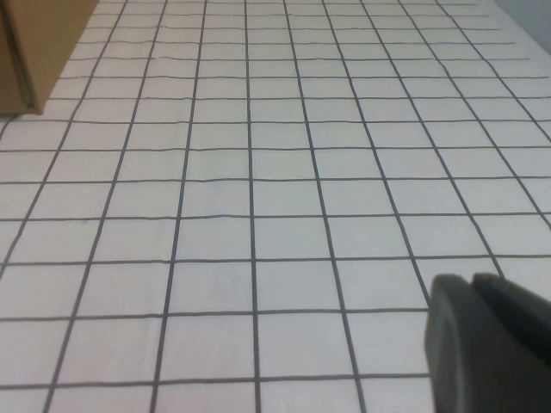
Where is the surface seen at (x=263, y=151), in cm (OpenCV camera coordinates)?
(-0.4, -4.5, 39.0)

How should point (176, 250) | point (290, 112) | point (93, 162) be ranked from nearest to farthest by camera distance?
point (176, 250), point (93, 162), point (290, 112)

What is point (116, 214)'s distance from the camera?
0.33 meters

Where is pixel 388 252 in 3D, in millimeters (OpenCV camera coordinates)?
(72, 24, 312)

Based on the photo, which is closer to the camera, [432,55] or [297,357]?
[297,357]

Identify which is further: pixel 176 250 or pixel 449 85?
pixel 449 85

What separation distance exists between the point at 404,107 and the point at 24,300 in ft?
1.06

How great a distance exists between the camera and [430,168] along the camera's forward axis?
1.238ft

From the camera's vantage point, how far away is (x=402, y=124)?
0.42m

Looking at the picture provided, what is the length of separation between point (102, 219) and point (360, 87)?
0.26 meters

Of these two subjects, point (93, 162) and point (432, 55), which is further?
point (432, 55)

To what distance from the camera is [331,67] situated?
496mm

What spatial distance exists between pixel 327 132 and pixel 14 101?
0.25 meters

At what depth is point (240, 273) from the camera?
0.30 metres

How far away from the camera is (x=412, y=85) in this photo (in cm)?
47.2

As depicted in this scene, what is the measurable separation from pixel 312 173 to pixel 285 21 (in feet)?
0.92

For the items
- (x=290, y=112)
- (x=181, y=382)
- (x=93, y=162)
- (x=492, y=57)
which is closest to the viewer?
(x=181, y=382)

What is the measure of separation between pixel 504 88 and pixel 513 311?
431 millimetres

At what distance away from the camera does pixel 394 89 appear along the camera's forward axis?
467 millimetres

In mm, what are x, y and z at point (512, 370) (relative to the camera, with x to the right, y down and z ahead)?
(35, 23, 76)

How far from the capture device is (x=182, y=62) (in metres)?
0.50

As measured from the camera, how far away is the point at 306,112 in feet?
1.42

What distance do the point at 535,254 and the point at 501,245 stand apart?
19 mm
